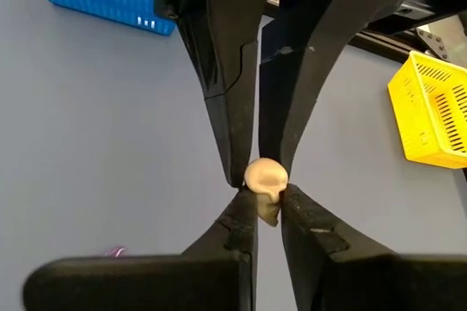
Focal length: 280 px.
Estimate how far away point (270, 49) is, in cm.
12.2
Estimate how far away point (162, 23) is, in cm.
30.5
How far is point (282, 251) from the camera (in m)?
0.261
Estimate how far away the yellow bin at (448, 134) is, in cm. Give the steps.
Real size ≈ 15.7 cm
Opposite edges: (430, 57), (458, 167)
Size in pixels = √((458 - 430)² + (167 - 57)²) = 114 px
Distance from the camera = focal length · real size / size in pixels = 280 · 15.7 / 114 = 38.6 cm
